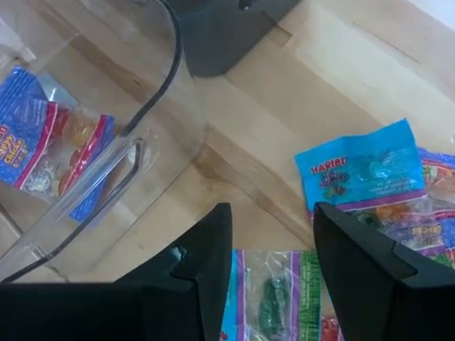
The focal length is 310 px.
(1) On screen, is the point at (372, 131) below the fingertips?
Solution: no
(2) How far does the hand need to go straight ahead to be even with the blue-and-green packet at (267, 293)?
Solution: approx. 5.6 centimetres
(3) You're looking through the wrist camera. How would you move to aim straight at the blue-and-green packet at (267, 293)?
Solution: left by 0.1 centimetres, down by 8.4 centimetres
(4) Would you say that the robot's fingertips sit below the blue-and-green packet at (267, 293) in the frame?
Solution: no
